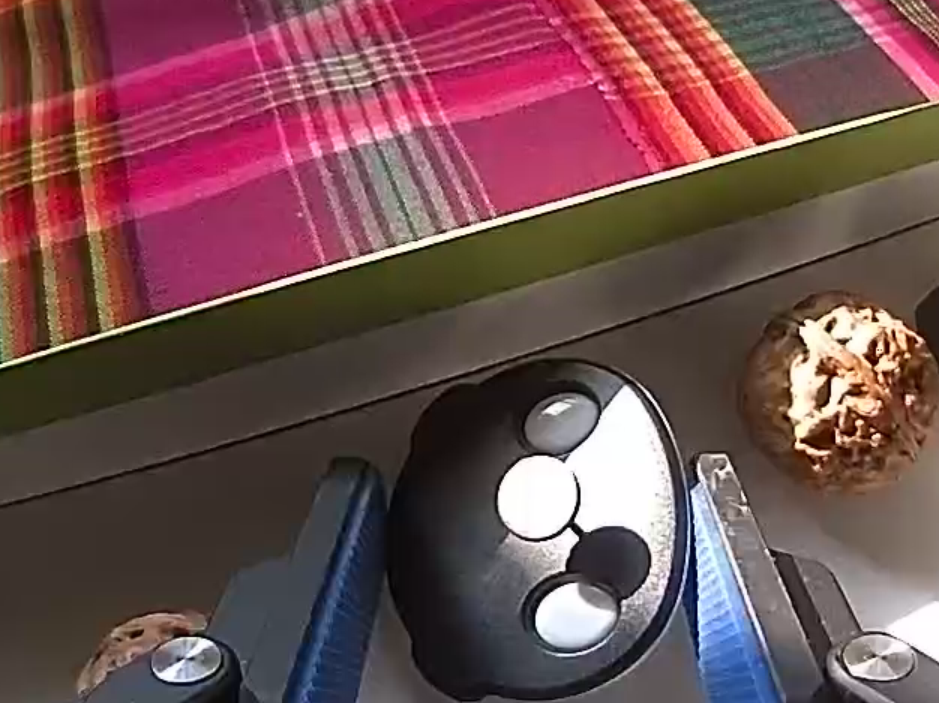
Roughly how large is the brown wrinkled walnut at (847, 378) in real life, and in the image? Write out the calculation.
Real span ≈ 2.7 cm
Endpoints: (791, 473), (887, 312)
Span in the image = sqrt((887 - 791)^2 + (473 - 312)^2) = 187 px
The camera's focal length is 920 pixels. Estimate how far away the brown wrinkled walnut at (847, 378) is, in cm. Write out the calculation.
Depth = focal length * real span / span in the image = 920 * 2.7 / 187 = 13.3 cm
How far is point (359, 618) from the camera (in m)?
0.099
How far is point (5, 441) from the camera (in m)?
0.116
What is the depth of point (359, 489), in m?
0.112
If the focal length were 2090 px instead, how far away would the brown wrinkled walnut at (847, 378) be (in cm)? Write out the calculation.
Depth = focal length * real span / span in the image = 2090 * 2.7 / 187 = 30.2 cm
